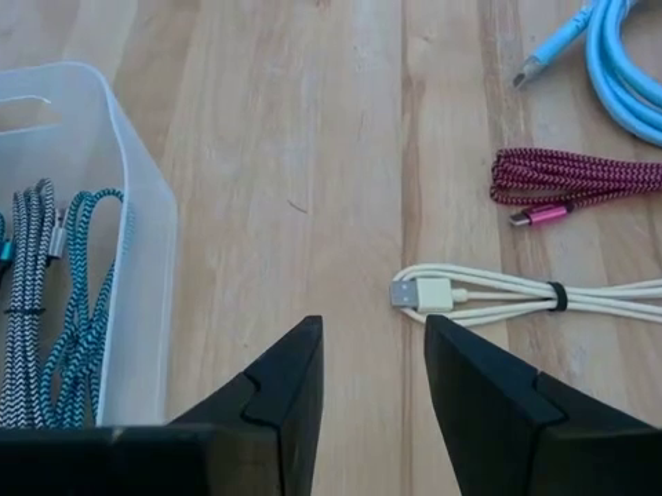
1. Let me know the depth of the spot at pixel [185, 295]. Use cm. Return JSON.
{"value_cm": 22.6}
2. What's the camera depth reading for the spot at pixel [242, 354] in cm? Return JSON.
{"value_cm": 21.0}
3. Is the spot at pixel [439, 150] less than 50 cm from the camera? Return JSON.
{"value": true}
4. is the camera less than 30 cm away from the spot at pixel [574, 320]
Return JSON.
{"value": true}
